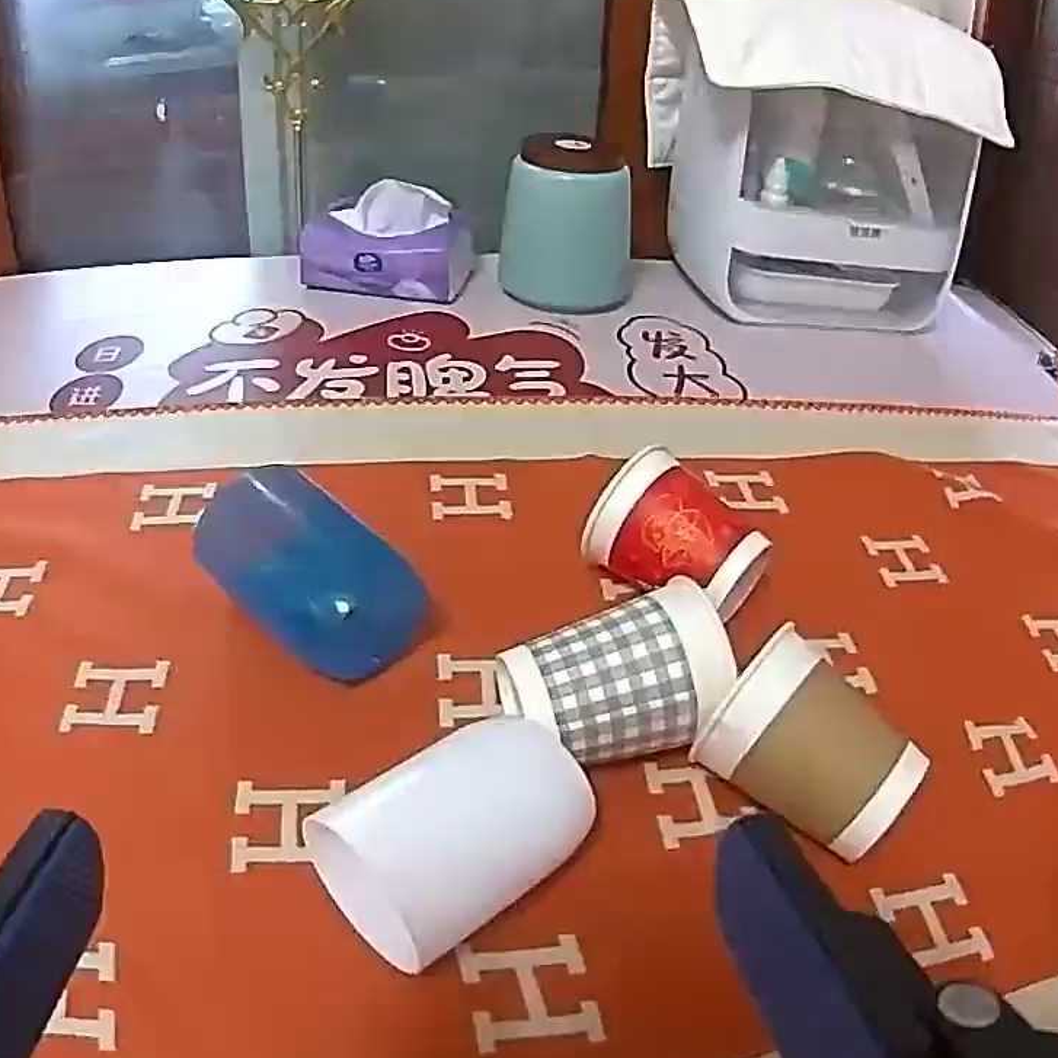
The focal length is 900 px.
Report the longest visible dimension of the blue translucent cup at pixel <342, 603>. I need it in centimeters. Leave out the unit.
Answer:
11.9
I need the actual distance from the white appliance at pixel <827, 122> to the grey checked paper cup at pixel <625, 681>, not the on-screen one. I need it in centimeters. Leave out the unit.
Answer:
57.7
will need to grip the grey checked paper cup at pixel <625, 681>, how wide is it
I need it in centimeters. Leave out the unit.
Answer:
8.2
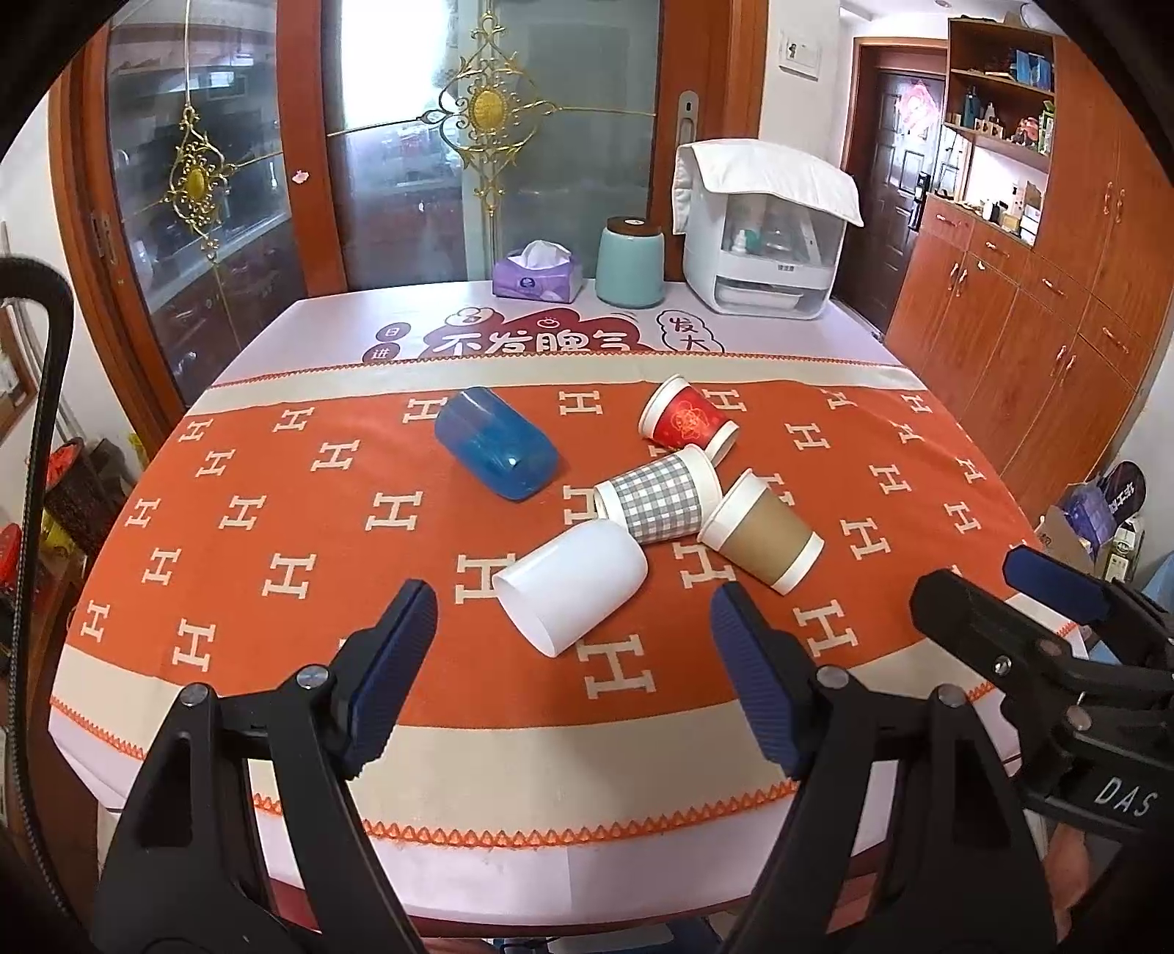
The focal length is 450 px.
I need the actual distance from the teal canister at pixel <629, 273> to the brown paper cup at pixel <752, 528>, not the on-screen one. I need it in centimeters. Leave out the unit.
Answer:
50.5
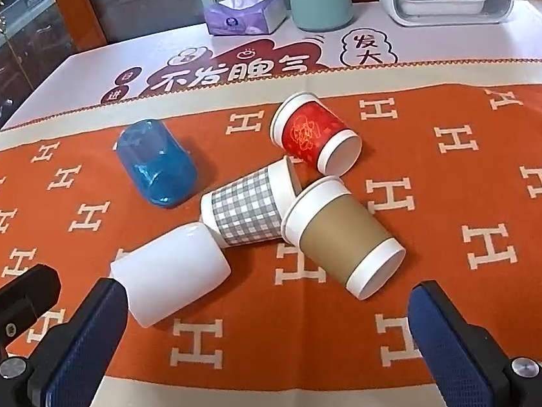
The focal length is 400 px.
I need the actual distance from the blue cup at pixel <162, 172> to the white cup at pixel <162, 276>, not the on-screen one. I need it in centimeters. Leave out the unit.
Answer:
13.5
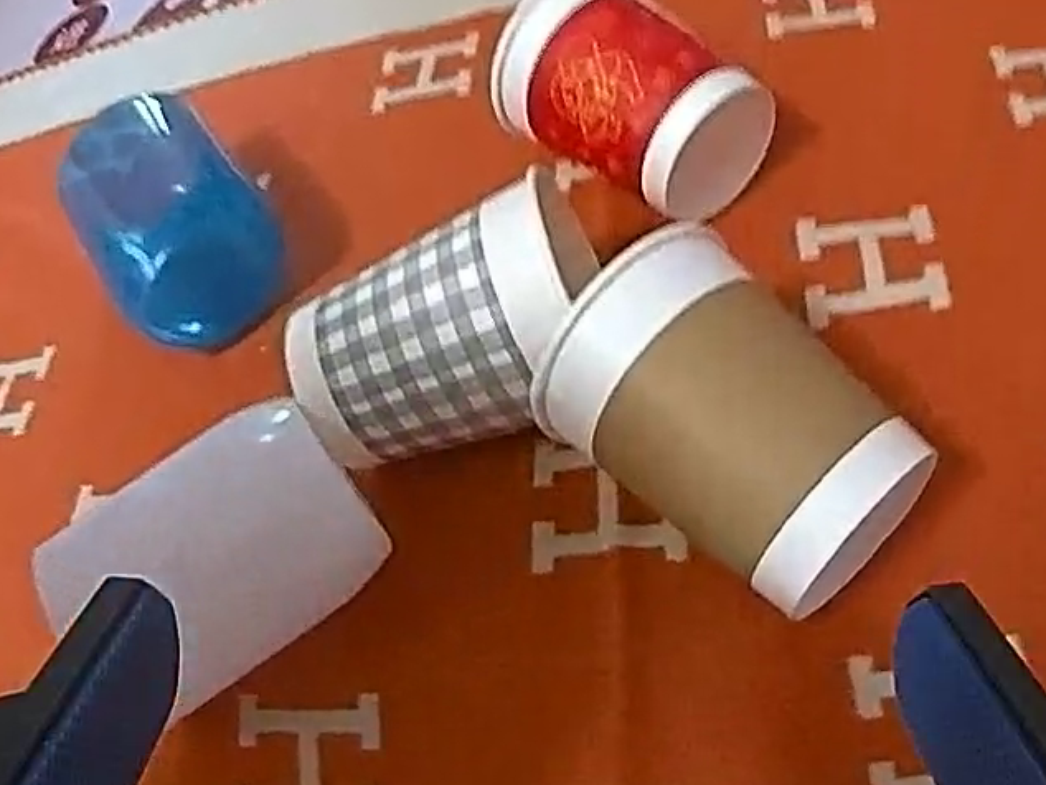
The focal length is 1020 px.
I need the actual distance from the red cup at pixel <596, 76> to the white cup at pixel <248, 530>, not the on-screen one. I need it in centimeters. Leave out the unit.
Answer:
17.9
